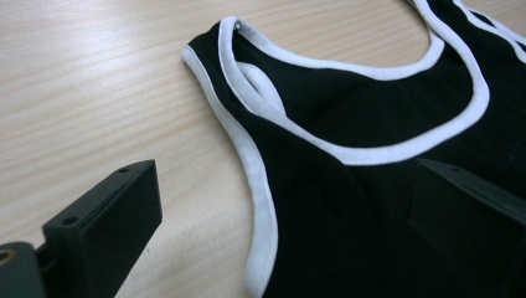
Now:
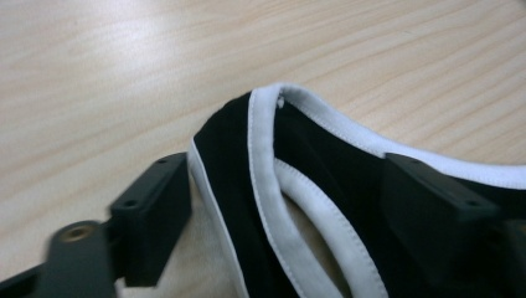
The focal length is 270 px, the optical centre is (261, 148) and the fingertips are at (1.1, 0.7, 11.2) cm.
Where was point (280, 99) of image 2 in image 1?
[237, 24]
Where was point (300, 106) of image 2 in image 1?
[252, 40]
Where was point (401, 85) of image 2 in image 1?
[313, 32]
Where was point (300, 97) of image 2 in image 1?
[251, 33]
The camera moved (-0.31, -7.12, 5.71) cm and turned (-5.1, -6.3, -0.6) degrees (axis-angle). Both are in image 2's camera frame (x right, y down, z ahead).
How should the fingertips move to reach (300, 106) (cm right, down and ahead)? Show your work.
Same point in image 1: (252, 40)
Lens distortion: small
Corrected for the turn = (252, 40) rotated by (5.1, 6.3, 0.6) degrees = (283, 11)
Shift in y = 11 - 106 = -95 px
Pixels from centre = 11 - 148 = -137 px
Depth = (focal length × move down - pixels from centre × move ahead) / shift = (270 × (-7.12) - (-137) × 5.71) / (-95) = (-1922.4 - (-782.27)) / (-95) = -1140.13 / (-95) = 12.0 cm
Right of the camera = (x - centre x) × depth / focal length = (300 - 261) × 12.0 / 270 = 1.7 cm
Down from the camera = (y - centre y) × depth / focal length = (106 - 148) × 12.0 / 270 = -1.9 cm
From the fingertips = (right, down, depth) - fingertips = (1.7, -1.9, 12.0) - (1.1, 0.7, 11.2) = (0.6, -2.6, 0.8) cm
Between the fingers? no
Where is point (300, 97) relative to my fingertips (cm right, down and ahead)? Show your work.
Same point in image 1: (251, 33)
Lens distortion: small
Corrected for the turn = (251, 33) rotated by (5.1, 6.3, 0.6) degrees = (282, 3)
Shift in y = 3 - 97 = -94 px
Pixels from centre = 3 - 148 = -145 px
Depth = (focal length × move down - pixels from centre × move ahead) / shift = (270 × (-7.12) - (-145) × 5.71) / (-94) = (-1922.4 - (-827.95)) / (-94) = -1094.45 / (-94) = 11.6 cm
Right of the camera = (x - centre x) × depth / focal length = (300 - 261) × 11.6 / 270 = 1.7 cm
Down from the camera = (y - centre y) × depth / focal length = (97 - 148) × 11.6 / 270 = -2.2 cm
From the fingertips = (right, down, depth) - fingertips = (1.7, -2.2, 11.6) - (1.1, 0.7, 11.2) = (0.6, -2.9, 0.4) cm
Between the fingers? no
